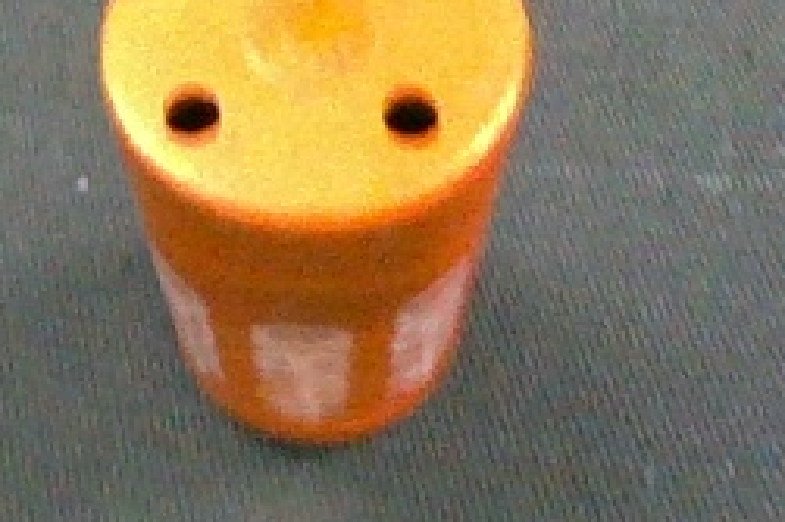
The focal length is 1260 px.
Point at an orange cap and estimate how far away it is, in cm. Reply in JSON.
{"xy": [317, 142], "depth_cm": 12.0}
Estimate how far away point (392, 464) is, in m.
0.182
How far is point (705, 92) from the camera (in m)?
0.211
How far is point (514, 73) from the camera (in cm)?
12.3
